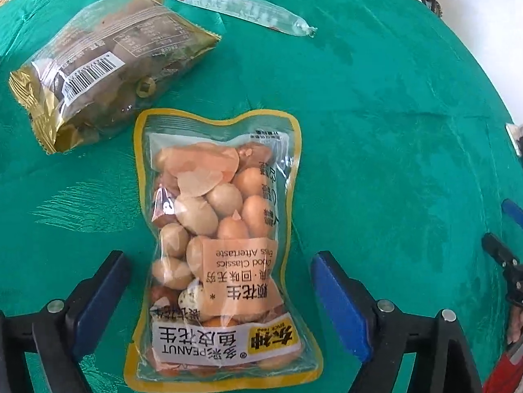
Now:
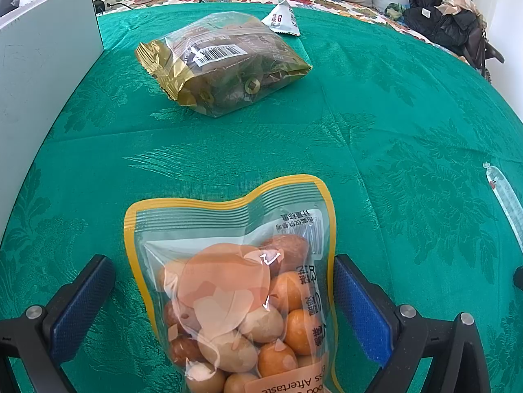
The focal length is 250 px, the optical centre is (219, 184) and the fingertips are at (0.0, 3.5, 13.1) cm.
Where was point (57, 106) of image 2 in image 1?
out of view
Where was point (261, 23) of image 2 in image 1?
out of view
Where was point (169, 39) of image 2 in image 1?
[40, 58]
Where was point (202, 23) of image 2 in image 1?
[76, 21]
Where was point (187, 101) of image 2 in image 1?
[70, 142]
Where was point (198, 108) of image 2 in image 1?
[86, 140]
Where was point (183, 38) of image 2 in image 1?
[51, 58]
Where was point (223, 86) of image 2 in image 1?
[105, 111]
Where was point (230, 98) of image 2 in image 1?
[119, 115]
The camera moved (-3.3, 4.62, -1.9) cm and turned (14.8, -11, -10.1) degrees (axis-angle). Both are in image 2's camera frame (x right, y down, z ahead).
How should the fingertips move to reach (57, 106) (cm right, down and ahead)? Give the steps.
Match in image 1: out of view, so can't triangulate
Depth by eye ≈ 17.6 cm
Right of the camera ≈ -14.0 cm
Down from the camera ≈ -6.8 cm
Offset = (right, down, depth) − fingertips = (-14.0, -6.8, 17.6) − (0.0, 3.5, 13.1) = (-14.0, -10.3, 4.5) cm
Between the fingers? no
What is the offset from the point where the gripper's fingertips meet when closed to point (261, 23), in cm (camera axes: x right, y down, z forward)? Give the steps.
Match in image 1: out of view, so can't triangulate
Depth by eye ≈ 16.7 cm
Right of the camera ≈ 3.3 cm
Down from the camera ≈ -12.7 cm
Offset = (right, down, depth) − fingertips = (3.3, -12.7, 16.7) − (0.0, 3.5, 13.1) = (3.3, -16.2, 3.6) cm
Between the fingers? no
